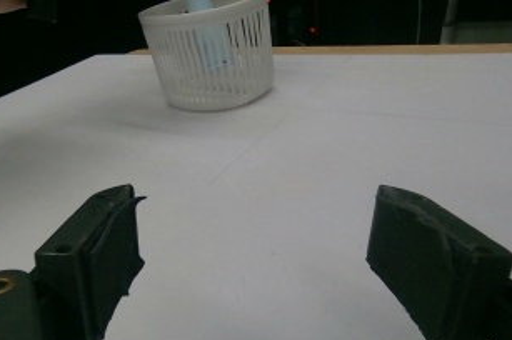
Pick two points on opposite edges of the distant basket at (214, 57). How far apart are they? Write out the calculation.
Actual span ≈ 11.8 cm
Edges: (152, 55), (271, 55)
Apparent span = 271 - 152 = 119 px
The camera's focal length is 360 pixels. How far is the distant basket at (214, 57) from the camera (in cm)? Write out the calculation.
Depth = focal length * actual span / apparent span = 360 * 11.8 / 119 = 35.7 cm
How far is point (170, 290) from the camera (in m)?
0.19
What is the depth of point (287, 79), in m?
0.41
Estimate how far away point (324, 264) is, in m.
0.18
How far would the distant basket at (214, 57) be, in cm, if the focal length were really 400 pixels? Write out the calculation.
Depth = focal length * actual span / apparent span = 400 * 11.8 / 119 = 39.7 cm
